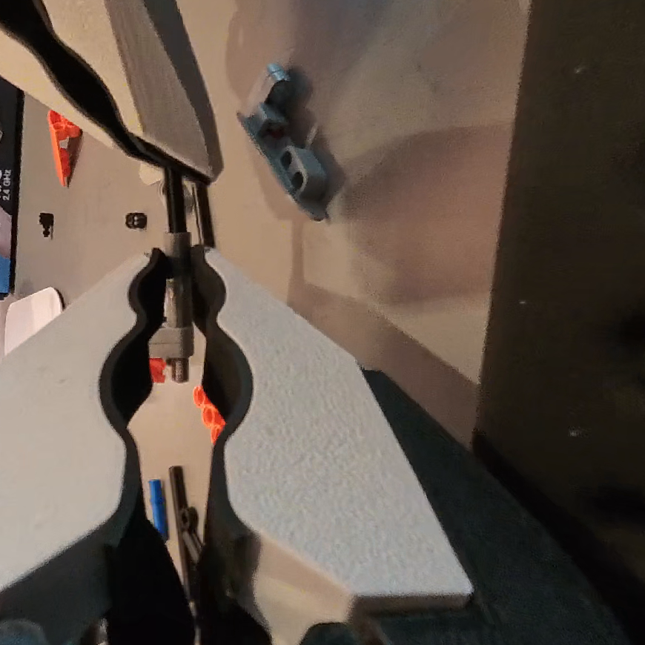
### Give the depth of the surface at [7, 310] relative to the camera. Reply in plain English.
The depth is 18.2 in.

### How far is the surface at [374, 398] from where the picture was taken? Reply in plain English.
Approximately 3.7 in.

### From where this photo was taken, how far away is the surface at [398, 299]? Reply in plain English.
5.5 in from the camera.

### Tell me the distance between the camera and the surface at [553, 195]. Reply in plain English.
The surface at [553, 195] sits about 3.7 in away.

